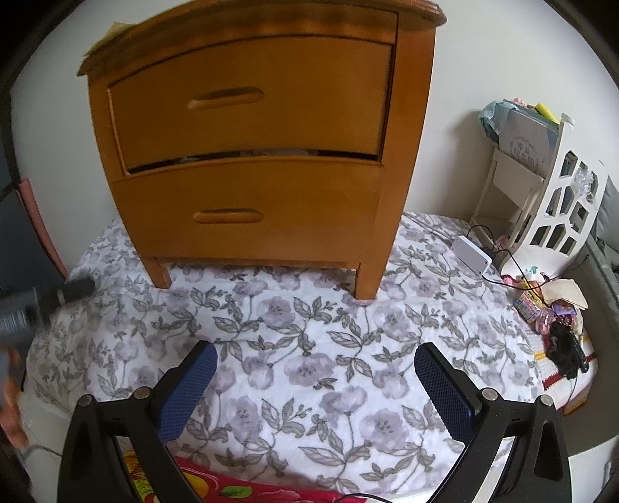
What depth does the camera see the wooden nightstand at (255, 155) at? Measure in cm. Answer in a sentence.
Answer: The distance between the lens and the wooden nightstand at (255, 155) is 27.0 cm.
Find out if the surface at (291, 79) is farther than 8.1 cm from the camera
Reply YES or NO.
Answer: YES.
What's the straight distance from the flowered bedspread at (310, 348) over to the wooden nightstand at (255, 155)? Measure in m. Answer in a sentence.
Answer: The flowered bedspread at (310, 348) and the wooden nightstand at (255, 155) sit about 0.299 m from each other.
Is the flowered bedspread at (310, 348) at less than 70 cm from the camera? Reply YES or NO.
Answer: YES.
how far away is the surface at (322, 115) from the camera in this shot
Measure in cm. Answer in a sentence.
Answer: The surface at (322, 115) is at a depth of 22.9 cm.
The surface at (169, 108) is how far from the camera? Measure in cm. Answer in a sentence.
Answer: From where the picture was taken, the surface at (169, 108) is about 20.7 cm away.
